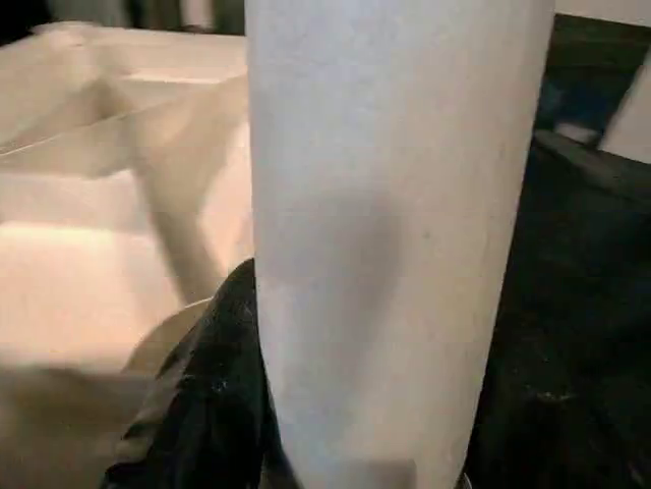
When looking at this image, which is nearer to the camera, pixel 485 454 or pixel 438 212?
pixel 438 212

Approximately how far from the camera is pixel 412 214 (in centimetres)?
4.7

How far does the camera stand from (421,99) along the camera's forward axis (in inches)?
1.66

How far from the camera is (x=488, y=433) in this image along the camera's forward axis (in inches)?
2.76

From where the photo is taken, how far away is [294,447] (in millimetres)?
69

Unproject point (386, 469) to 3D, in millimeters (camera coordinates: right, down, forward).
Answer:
(10, 37, 67)

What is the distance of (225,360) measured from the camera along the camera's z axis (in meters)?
0.063

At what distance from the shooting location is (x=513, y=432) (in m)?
0.065

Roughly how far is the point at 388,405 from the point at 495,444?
2.4cm

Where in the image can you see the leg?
[397, 234]

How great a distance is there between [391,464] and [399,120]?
2.15 inches

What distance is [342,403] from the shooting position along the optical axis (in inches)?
2.38

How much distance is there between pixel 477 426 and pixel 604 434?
0.021 m

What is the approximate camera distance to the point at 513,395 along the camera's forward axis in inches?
2.52

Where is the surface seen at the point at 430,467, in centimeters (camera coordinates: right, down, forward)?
(1.8, 3.8, 6.9)

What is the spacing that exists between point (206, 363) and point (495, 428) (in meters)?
0.050
